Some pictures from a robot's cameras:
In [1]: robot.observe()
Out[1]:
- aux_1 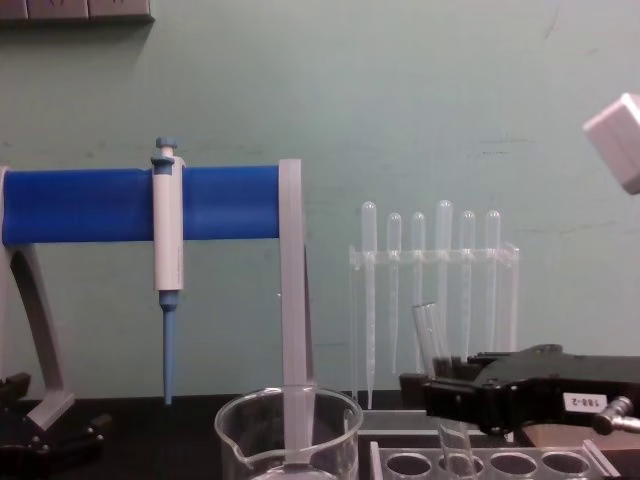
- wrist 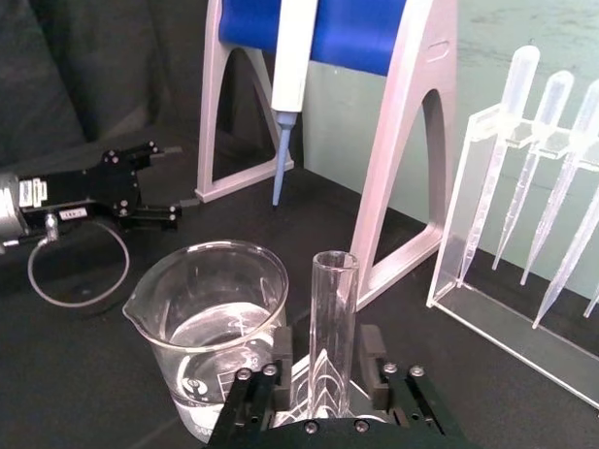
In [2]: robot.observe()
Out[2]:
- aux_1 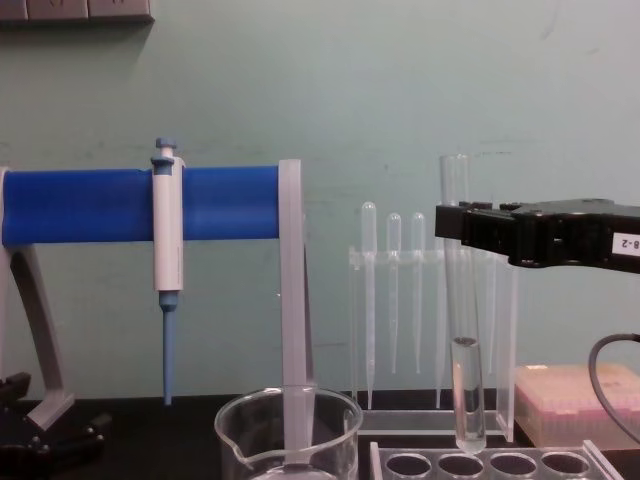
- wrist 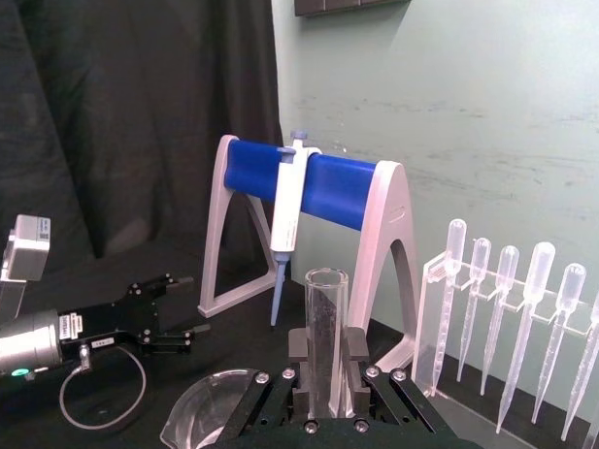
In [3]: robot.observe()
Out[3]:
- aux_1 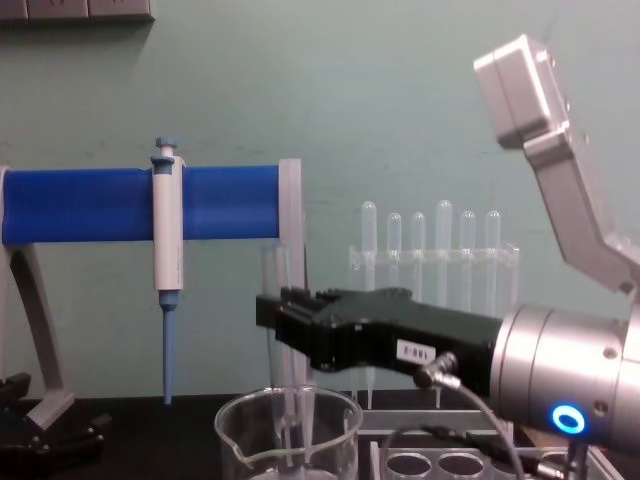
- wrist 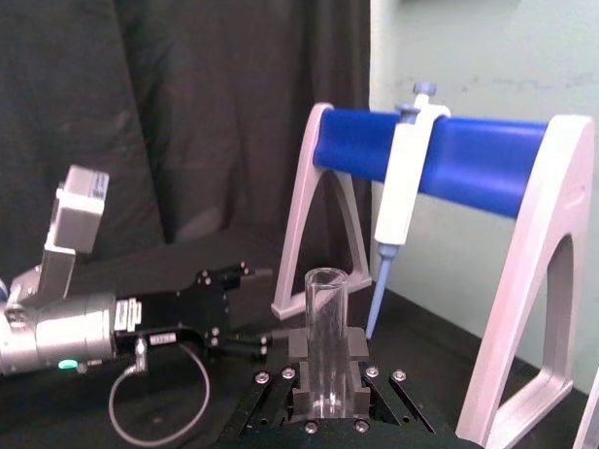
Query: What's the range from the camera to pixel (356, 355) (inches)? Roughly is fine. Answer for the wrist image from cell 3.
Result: Approximately 6 inches.
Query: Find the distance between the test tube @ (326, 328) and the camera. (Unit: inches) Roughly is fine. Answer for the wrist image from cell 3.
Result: It's roughly 6 inches from the lens.
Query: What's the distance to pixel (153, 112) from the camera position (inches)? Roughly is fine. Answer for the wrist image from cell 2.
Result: Pixel (153, 112) sits about 31 inches away.
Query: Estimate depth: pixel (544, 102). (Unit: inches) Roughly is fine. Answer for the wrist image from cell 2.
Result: Close to 23 inches.
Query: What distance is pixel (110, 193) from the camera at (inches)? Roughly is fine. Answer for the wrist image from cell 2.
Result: Pixel (110, 193) sits about 31 inches away.
